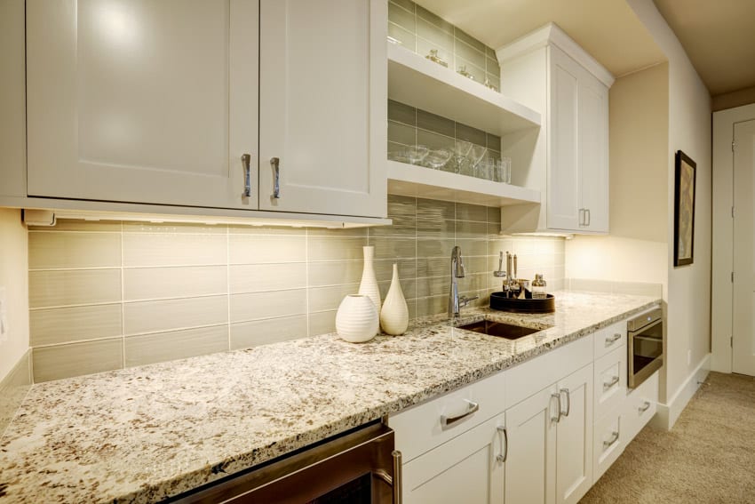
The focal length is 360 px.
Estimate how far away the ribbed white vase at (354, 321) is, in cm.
133.5
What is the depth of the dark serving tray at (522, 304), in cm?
194.7
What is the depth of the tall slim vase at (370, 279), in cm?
148.4
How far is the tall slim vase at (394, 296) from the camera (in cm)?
146.7
